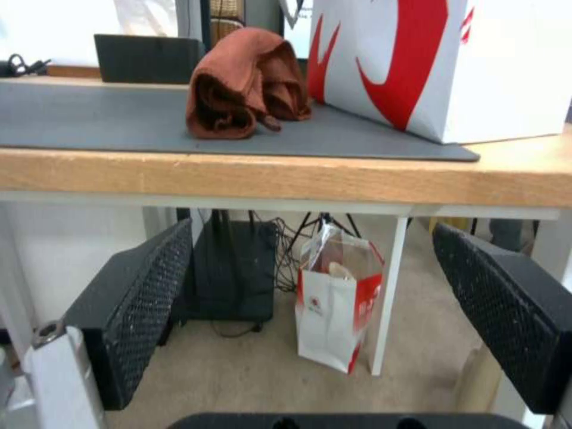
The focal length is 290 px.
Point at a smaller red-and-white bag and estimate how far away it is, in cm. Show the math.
Location: (336, 310)
Edge pixels: (296, 283), (373, 310)
Size in the image = sqrt((373 - 296)**2 + (310 - 283)**2) = 82 px
Real size ~ 28.7 cm
Distance from the camera = focal length * real size / size in the image = 290 * 28.7 / 82 = 101.5 cm
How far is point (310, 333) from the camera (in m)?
1.080
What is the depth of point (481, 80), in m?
0.275
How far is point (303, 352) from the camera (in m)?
1.117
